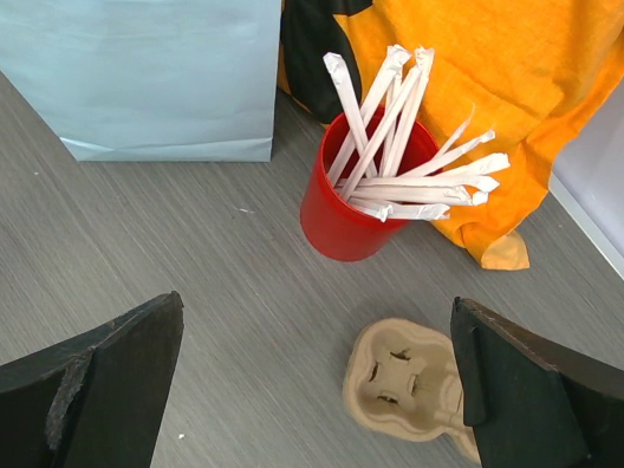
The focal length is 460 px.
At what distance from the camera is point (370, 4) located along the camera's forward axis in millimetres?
412

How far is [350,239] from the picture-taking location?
1.429ft

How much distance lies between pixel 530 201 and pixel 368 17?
253 millimetres

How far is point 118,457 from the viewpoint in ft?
0.337

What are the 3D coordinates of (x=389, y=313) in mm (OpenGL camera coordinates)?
(85, -88, -506)

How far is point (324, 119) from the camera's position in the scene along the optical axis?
20.34 inches

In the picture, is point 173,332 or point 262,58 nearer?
point 173,332

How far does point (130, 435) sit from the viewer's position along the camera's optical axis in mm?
109

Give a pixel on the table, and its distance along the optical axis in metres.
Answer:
(316, 304), 0.498 metres

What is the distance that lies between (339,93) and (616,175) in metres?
0.381

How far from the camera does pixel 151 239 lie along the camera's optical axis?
49.5 cm

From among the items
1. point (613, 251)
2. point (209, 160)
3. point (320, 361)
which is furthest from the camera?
point (613, 251)

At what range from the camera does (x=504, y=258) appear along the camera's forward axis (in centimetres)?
52.2

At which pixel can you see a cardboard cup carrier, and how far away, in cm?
(398,383), 46.2 cm

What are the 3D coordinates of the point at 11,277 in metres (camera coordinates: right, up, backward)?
(-0.302, -0.044, -0.467)

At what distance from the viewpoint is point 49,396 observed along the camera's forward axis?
0.077 metres

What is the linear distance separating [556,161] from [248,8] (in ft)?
1.549

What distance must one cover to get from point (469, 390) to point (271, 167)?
43.6 cm

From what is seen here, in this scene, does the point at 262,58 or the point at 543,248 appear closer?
the point at 262,58
